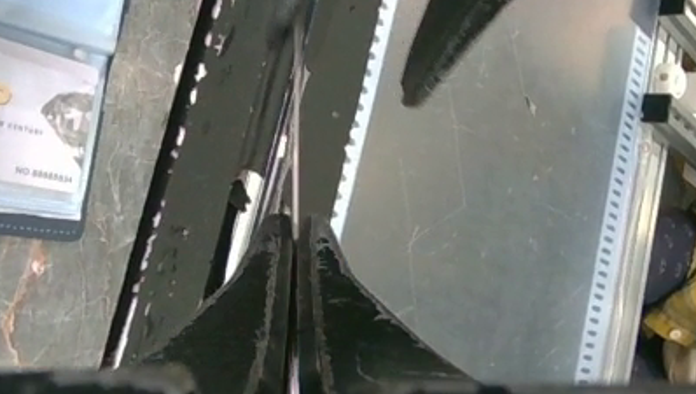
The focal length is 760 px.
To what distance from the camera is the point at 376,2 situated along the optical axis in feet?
1.476

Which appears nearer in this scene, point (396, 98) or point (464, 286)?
point (396, 98)

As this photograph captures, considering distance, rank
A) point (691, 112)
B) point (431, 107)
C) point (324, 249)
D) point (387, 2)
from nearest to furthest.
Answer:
point (324, 249) < point (387, 2) < point (431, 107) < point (691, 112)

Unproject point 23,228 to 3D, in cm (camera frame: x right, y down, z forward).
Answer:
(-13.2, 1.3, 30.2)

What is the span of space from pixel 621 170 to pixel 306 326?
683mm

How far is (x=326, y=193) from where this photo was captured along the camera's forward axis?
43.4 centimetres

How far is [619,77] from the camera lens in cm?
70.6

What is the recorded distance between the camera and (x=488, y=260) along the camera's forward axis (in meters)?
0.568

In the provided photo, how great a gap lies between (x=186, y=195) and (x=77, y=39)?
9.6cm

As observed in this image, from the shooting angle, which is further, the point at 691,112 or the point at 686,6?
the point at 691,112

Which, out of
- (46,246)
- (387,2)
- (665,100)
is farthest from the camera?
(665,100)

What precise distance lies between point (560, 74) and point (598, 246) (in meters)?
0.171

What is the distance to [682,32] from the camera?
2.554ft

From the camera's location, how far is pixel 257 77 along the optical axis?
0.392m

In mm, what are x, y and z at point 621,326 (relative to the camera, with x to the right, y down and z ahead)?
(257, 121, 742)

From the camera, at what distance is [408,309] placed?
0.503m

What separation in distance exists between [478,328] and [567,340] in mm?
144

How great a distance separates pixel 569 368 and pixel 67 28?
1.744 ft

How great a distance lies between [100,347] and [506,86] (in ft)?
1.161

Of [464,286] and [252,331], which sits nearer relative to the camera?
[252,331]

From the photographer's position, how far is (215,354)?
0.080 metres

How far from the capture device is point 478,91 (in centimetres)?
54.0

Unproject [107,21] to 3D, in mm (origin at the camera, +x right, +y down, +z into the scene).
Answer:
(-103, -75, 313)
